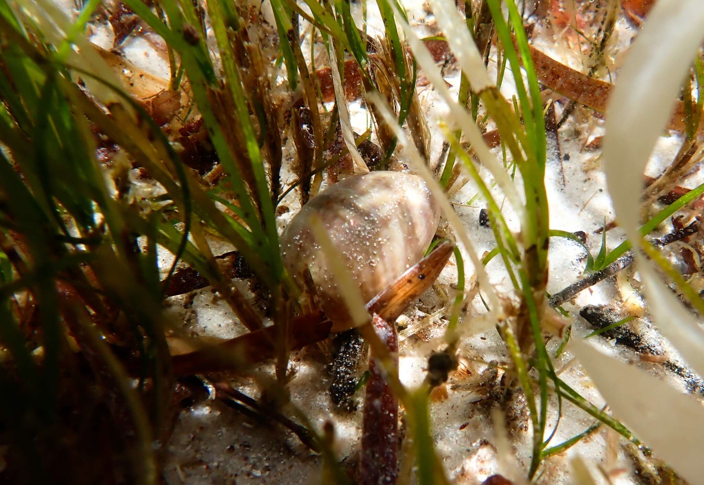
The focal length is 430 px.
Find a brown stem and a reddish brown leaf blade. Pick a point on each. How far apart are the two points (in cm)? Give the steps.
Brown stem: at (615, 267), depth ≈ 7.8 cm
Reddish brown leaf blade: at (315, 322), depth ≈ 6.0 cm
Gap across the image ≈ 5.3 cm
Depth gap = 7.8 - 6.0 = 1.8 cm
Distance = sqrt(gap across the image^2 + depth gap^2) = sqrt(5.3^2 + 1.8^2) = 5.6 cm
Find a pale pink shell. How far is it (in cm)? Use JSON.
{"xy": [362, 235], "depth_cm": 6.6}
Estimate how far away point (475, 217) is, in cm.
9.1
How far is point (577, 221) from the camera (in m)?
0.093
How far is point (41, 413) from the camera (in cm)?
4.3
